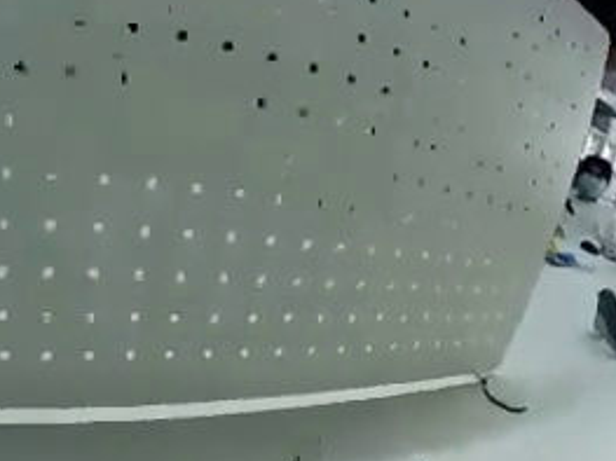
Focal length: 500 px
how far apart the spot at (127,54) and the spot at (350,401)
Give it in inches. 11.7 inches
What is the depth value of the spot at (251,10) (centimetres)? 23.9 centimetres
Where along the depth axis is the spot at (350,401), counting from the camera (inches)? 14.8 inches
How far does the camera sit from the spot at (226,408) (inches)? 12.8 inches
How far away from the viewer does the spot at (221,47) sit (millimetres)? 240 millimetres
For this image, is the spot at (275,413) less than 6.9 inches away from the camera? no
